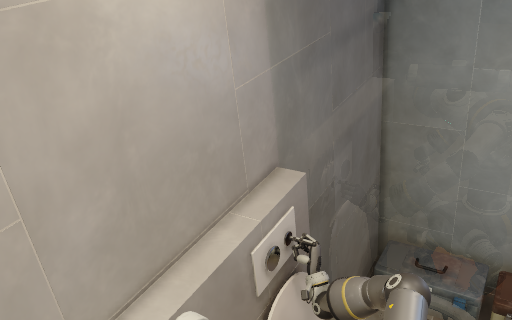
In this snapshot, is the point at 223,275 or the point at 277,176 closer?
the point at 223,275

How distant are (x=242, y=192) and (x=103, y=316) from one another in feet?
1.64

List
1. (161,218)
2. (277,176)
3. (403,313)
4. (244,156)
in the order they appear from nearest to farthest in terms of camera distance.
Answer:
1. (403,313)
2. (161,218)
3. (244,156)
4. (277,176)

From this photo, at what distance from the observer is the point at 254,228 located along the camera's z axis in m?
1.14

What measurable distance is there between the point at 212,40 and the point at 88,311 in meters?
0.62

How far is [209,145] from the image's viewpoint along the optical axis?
108.8 centimetres

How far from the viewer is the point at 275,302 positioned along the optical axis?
49.88 inches

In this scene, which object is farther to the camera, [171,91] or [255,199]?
[255,199]

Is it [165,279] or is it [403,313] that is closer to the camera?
[403,313]

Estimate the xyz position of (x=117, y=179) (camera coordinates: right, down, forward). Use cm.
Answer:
(-26.2, 3.7, 85.8)

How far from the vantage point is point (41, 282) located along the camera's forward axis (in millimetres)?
754

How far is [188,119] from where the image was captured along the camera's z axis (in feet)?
3.30

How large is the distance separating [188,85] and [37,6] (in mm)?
368

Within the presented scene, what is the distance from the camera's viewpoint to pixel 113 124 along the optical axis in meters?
0.83

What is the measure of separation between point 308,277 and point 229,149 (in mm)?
414

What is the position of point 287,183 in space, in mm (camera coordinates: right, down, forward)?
(91, 68, 1311)

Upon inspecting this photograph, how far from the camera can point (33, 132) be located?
2.287 feet

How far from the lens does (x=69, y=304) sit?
0.81 metres

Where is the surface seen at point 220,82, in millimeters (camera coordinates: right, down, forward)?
(-85, -185, 1083)

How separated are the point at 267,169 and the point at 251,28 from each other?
417 millimetres

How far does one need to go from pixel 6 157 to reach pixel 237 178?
64.0 centimetres

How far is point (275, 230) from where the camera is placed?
122.5 centimetres

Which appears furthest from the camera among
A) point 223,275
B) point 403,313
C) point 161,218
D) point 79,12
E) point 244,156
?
point 244,156
